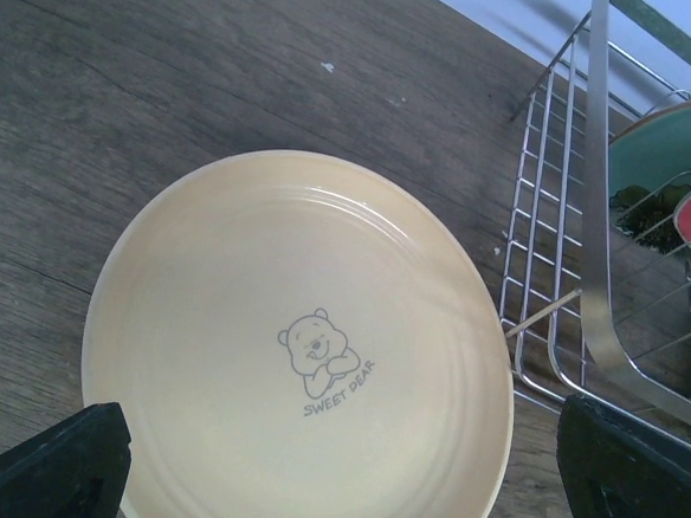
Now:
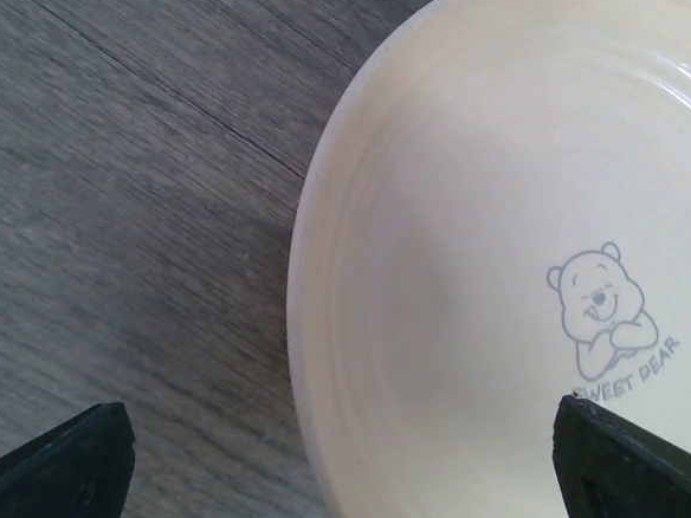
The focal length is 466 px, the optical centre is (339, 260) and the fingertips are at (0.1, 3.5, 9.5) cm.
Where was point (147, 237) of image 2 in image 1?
out of view
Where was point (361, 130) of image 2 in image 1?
[128, 271]
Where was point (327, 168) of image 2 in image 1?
[104, 299]
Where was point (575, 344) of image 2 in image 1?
[302, 377]
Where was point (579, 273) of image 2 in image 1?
[300, 331]
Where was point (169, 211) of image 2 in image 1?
[1, 342]
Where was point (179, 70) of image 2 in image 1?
[1, 240]
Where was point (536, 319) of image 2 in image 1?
[273, 366]
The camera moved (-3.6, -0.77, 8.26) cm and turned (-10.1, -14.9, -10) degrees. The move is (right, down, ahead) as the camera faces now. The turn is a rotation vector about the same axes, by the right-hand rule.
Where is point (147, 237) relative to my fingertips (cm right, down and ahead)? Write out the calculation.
Match in image 1: out of view, so can't triangulate
Estimated depth ≈ 13.7 cm
Right of the camera = (x - centre x) × depth / focal length = (147 - 339) × 13.7 / 466 = -5.6 cm
Down from the camera = (y - centre y) × depth / focal length = (237 - 260) × 13.7 / 466 = -0.7 cm
From the fingertips = (right, down, depth) - fingertips = (-5.6, -0.7, 13.7) - (0.1, 3.5, 9.5) = (-5.7, -4.2, 4.2) cm
Between the fingers? no
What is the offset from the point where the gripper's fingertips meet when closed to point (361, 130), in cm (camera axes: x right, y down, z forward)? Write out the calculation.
Match in image 1: (128, 271)
Lens distortion: small
Without the rotation = (128, 271) rotated by (10.1, 14.9, 10) degrees = (267, 166)
Disparity in x = 267 - 361 = -94 px
Pixels from centre = 267 - 339 = -72 px
Depth = (focal length × move right - pixels from centre × move ahead) / disparity = (466 × (-3.6) - (-72) × 8.26) / (-94) = (-1677.6 - (-594.72)) / (-94) = -1082.88 / (-94) = 11.5 cm
Right of the camera = (x - centre x) × depth / focal length = (361 - 339) × 11.5 / 466 = 0.5 cm
Down from the camera = (y - centre y) × depth / focal length = (130 - 260) × 11.5 / 466 = -3.2 cm
From the fingertips = (right, down, depth) - fingertips = (0.5, -3.2, 11.5) - (0.1, 3.5, 9.5) = (0.4, -6.7, 2.0) cm
Between the fingers? no
